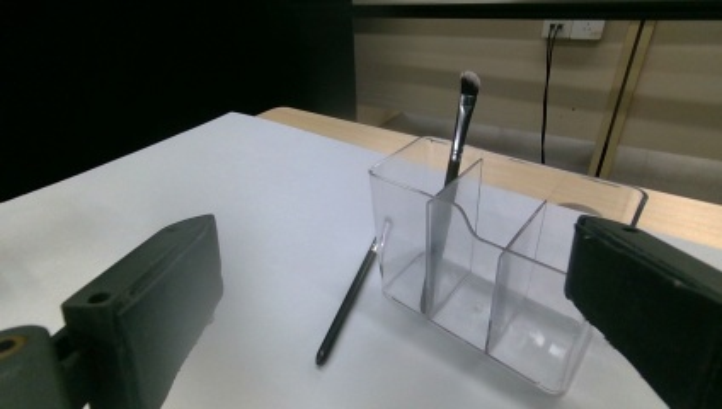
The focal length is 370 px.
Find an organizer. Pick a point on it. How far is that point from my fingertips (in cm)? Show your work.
Where the fingertips would meet: pixel (389, 225), depth ~ 11.2 cm
Organizer: pixel (474, 236), depth ~ 18.2 cm
Ahead = object depth - fingertip depth = 18.2 - 11.2 = 7.0 cm
Right of the fingertips ~ 4.7 cm
Down from the fingertips ~ 0.9 cm
Total distance = sqrt(ahead**2 + right**2 + down**2) = sqrt(7.0**2 + 4.7**2 + 0.9**2) = 8.5 cm
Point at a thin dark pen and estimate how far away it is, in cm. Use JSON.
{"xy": [332, 336], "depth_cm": 23.9}
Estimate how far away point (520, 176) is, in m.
0.213
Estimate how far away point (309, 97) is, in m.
1.235
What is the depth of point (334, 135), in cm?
56.7
